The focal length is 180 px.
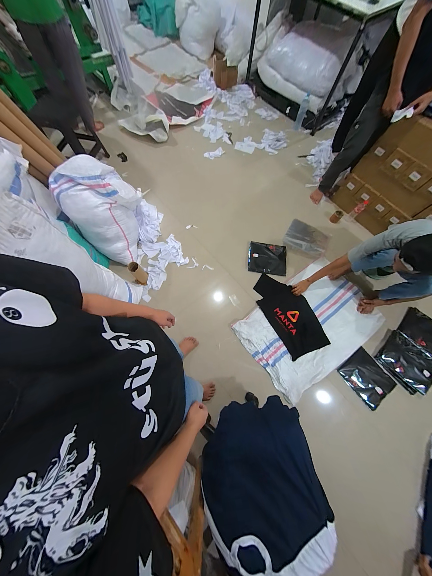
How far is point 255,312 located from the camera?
143.8cm

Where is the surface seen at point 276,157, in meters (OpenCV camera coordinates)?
(0.681, -1.467, 2.042)

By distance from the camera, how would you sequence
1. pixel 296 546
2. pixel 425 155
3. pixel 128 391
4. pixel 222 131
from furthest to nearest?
pixel 222 131 → pixel 425 155 → pixel 296 546 → pixel 128 391

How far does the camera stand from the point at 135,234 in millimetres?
1506

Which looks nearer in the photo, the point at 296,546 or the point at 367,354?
the point at 296,546

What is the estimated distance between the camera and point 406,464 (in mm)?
1228

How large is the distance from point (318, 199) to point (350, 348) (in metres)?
1.41

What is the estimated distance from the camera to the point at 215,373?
4.256 feet

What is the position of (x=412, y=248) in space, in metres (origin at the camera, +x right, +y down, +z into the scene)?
(0.945, -0.190, 0.872)

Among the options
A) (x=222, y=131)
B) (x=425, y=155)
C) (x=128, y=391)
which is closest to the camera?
(x=128, y=391)

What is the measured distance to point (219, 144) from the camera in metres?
2.15

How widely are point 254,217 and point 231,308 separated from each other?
889 millimetres

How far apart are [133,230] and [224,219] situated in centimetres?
81.0

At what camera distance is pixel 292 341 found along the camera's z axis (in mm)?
1368

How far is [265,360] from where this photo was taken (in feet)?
4.30

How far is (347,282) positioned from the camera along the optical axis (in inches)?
60.74

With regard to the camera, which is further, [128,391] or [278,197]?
[278,197]

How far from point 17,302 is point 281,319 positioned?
4.657 feet

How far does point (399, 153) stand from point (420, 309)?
3.934 feet

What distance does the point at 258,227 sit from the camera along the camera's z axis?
168.4 centimetres

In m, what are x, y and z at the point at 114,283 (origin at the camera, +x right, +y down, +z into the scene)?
(-0.628, -0.031, 1.126)

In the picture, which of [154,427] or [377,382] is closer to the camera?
[154,427]

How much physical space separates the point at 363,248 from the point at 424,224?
283 mm
